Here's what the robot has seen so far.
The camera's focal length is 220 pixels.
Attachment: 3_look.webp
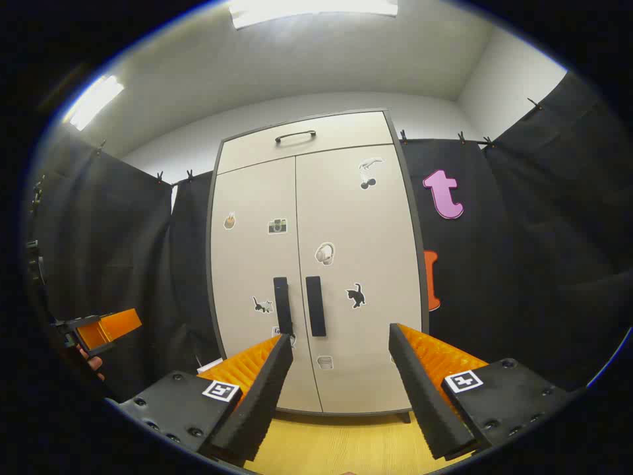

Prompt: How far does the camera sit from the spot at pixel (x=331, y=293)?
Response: 45.7 cm

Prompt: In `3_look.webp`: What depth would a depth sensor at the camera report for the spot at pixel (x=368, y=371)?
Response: 40.1 cm

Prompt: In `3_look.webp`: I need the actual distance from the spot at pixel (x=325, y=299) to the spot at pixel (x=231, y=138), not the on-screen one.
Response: 63.7 cm

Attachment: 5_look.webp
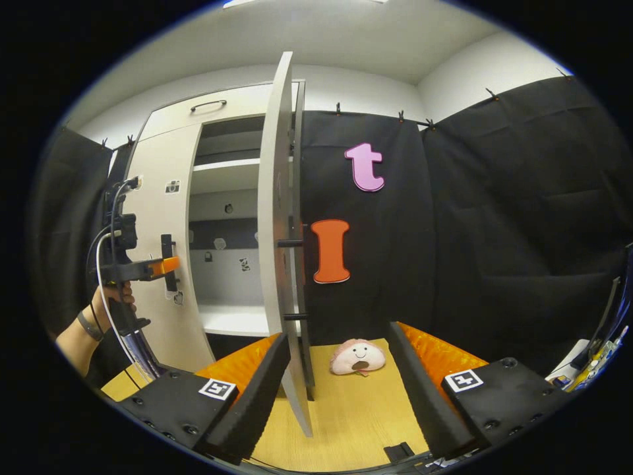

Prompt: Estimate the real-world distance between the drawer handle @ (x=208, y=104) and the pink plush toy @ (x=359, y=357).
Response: 54.1 cm

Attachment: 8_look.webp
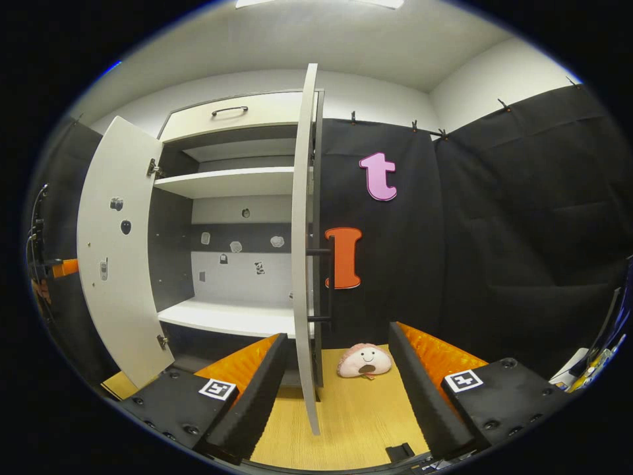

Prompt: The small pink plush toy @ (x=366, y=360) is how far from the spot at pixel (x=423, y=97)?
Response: 160.0 cm

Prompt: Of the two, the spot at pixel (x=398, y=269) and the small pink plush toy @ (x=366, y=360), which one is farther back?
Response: the spot at pixel (x=398, y=269)

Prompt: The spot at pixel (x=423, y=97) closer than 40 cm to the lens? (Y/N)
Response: N

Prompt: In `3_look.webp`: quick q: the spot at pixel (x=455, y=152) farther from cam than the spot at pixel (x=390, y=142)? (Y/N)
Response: Y

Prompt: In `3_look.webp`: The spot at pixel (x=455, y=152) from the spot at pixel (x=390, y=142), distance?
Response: 61.7 cm

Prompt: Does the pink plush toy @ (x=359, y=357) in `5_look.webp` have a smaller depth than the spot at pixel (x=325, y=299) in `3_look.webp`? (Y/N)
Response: Y

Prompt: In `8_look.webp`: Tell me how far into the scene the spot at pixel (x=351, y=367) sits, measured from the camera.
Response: 32.4 cm

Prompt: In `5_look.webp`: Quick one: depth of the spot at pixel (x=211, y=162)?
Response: 36.7 cm

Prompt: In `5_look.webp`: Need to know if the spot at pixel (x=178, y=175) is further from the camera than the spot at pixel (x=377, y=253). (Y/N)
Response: N

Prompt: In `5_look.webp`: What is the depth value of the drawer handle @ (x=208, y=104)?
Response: 22.4 cm

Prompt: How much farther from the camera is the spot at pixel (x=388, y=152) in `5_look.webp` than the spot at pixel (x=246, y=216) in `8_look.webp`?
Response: 10.7 cm

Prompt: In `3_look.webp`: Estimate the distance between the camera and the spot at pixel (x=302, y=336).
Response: 45.0 cm

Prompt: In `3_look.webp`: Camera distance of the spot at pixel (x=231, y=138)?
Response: 60.5 cm

